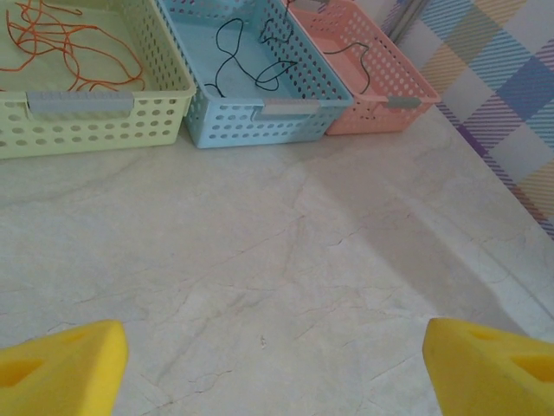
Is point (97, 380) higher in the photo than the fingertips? no
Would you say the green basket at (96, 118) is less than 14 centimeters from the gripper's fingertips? no
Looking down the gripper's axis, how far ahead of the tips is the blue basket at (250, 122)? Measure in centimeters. 33.4 centimeters
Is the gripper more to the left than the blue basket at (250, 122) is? no
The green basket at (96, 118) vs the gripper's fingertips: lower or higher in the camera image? higher
